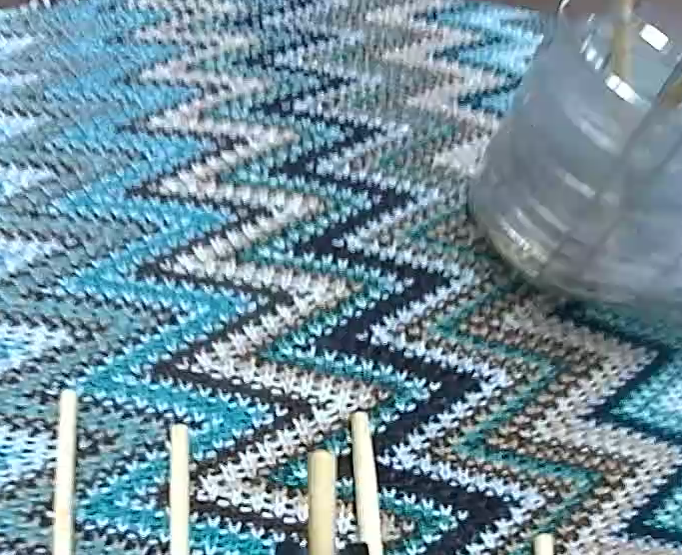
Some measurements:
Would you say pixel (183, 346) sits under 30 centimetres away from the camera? yes
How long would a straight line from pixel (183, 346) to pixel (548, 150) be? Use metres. Just about 0.134 metres.
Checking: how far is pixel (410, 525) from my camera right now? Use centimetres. Roughly 16.6 centimetres from the viewpoint.
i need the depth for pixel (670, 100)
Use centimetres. Somewhere near 15.2 centimetres.
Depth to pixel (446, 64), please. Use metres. Looks like 0.306 metres.
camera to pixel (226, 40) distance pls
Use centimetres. Estimated at 29.2 centimetres.
